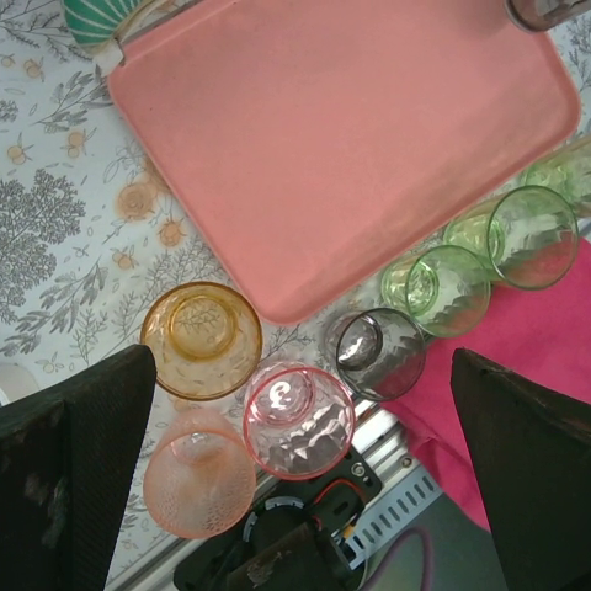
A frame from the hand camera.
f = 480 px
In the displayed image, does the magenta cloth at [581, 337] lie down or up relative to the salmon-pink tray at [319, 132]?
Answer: Down
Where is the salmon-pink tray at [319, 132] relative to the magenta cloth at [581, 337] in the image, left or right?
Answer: Left
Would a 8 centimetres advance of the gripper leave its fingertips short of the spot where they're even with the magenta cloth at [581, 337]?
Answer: Yes
